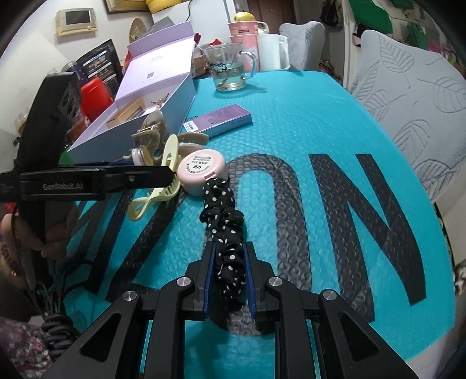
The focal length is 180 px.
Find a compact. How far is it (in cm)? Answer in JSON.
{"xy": [201, 169], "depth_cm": 16.2}
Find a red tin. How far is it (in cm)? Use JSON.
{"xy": [96, 96], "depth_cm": 31.8}
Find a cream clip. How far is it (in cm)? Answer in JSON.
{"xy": [168, 193], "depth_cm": 16.3}
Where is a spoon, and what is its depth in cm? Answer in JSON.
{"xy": [223, 82], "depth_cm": 33.0}
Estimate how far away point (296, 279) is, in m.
0.11
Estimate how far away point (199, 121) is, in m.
0.23
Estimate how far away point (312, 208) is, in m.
0.14
